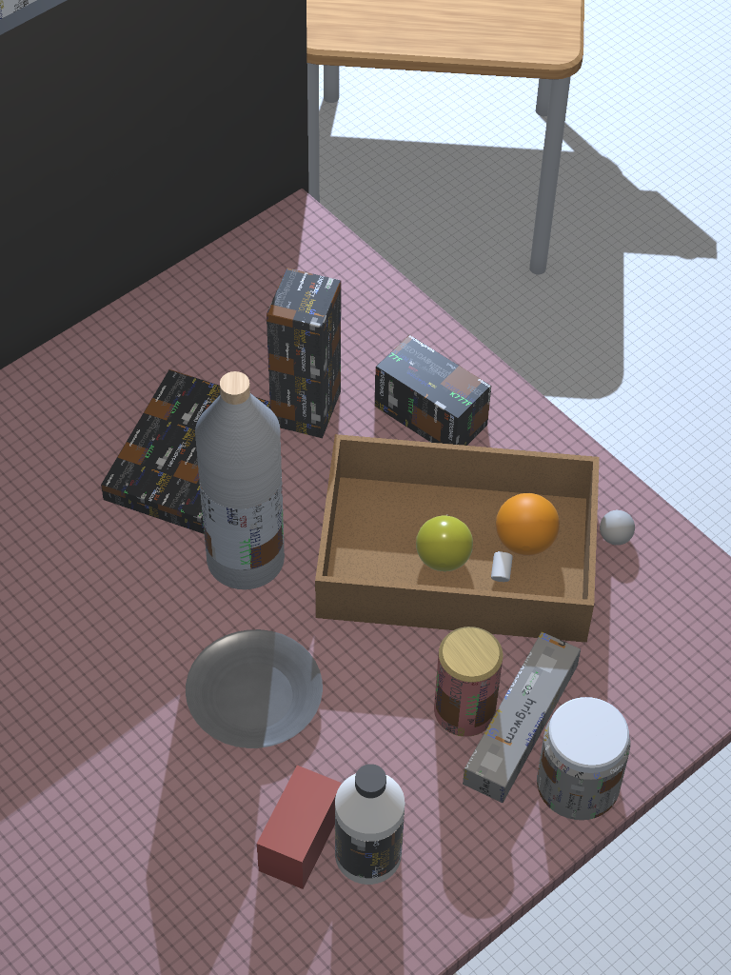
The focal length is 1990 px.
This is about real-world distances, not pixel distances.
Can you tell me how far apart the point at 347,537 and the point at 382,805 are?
42.9 centimetres

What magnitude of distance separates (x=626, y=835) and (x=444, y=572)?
0.669 m

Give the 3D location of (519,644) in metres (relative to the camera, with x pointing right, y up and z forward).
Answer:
(0.169, -0.172, 2.186)

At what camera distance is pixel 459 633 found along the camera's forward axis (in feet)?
6.724

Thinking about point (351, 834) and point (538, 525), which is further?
point (538, 525)

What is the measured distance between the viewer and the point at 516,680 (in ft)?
6.946

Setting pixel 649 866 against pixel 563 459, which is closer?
pixel 563 459

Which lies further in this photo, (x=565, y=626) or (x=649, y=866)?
(x=649, y=866)

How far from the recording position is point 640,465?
3.091 meters

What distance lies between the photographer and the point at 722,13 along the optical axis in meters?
3.716

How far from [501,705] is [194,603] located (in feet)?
1.200

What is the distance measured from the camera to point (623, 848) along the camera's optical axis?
2.706 metres

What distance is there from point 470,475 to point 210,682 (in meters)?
0.391

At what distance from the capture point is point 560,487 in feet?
7.503

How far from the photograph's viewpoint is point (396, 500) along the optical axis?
229.5 cm

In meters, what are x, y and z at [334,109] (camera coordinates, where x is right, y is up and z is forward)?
(-0.055, 0.673, 3.550)

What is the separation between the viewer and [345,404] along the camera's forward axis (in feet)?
7.813
